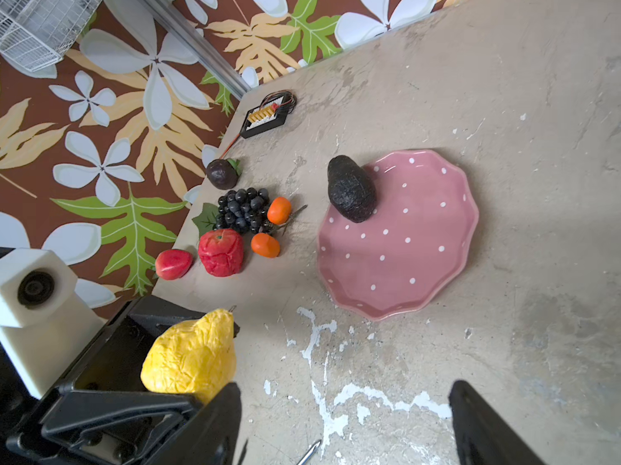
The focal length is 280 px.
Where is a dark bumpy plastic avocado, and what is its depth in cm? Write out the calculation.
Pixel: (350, 188)
Opposite edges: (328, 165), (371, 212)
Span in the image = sqrt((371 - 328)**2 + (212 - 165)**2) = 64 px
Real span ~ 7.7 cm
Distance from the camera = focal length * real span / span in the image = 280 * 7.7 / 64 = 33.7 cm
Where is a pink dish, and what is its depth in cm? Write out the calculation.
Pixel: (389, 259)
Opposite edges: (338, 305), (456, 167)
Span in the image = sqrt((456 - 338)**2 + (305 - 167)**2) = 182 px
Real span ~ 19.2 cm
Distance from the camera = focal length * real span / span in the image = 280 * 19.2 / 182 = 29.5 cm
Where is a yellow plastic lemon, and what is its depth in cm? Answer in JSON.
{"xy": [191, 362], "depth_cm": 16.7}
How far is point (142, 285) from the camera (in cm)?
67.7
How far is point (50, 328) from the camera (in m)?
0.175
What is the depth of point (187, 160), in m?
0.740
